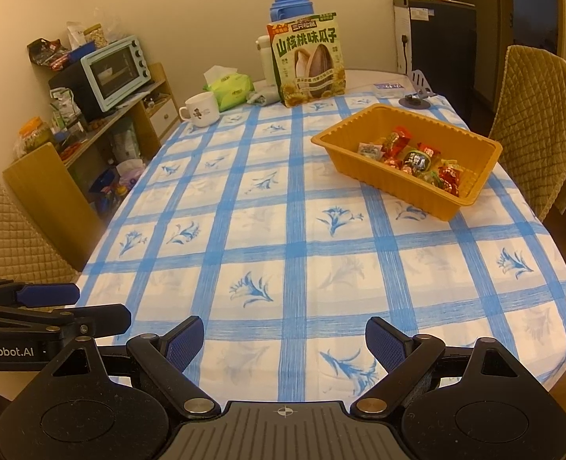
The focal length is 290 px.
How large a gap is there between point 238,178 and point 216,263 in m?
0.201

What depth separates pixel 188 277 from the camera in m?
0.391

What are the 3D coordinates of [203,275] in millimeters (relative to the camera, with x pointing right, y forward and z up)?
(-108, 388, -60)

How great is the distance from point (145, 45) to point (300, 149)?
130.7 cm

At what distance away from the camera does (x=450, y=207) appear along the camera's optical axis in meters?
0.348

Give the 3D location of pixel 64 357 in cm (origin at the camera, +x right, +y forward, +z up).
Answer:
(-6.5, 6.4, -3.6)

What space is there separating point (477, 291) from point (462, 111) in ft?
3.538

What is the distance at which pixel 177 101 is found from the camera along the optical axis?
150.6cm

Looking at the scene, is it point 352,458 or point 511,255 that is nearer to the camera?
point 352,458

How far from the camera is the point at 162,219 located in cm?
50.0

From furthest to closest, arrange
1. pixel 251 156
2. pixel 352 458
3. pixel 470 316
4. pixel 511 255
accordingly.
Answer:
pixel 251 156
pixel 511 255
pixel 470 316
pixel 352 458

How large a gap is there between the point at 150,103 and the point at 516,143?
5.384ft

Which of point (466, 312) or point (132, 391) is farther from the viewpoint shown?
point (466, 312)

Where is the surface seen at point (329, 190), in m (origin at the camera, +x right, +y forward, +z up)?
(0.073, 0.467, 0.064)

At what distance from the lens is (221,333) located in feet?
1.052

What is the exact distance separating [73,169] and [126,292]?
47.04 inches

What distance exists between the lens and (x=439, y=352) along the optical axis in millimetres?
75

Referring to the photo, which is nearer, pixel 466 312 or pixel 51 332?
pixel 51 332

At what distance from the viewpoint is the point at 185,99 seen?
1.502m

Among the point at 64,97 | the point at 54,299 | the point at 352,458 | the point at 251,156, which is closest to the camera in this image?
the point at 352,458

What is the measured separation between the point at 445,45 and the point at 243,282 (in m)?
1.160

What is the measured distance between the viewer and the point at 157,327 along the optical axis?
34.0 cm

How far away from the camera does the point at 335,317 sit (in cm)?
31.0
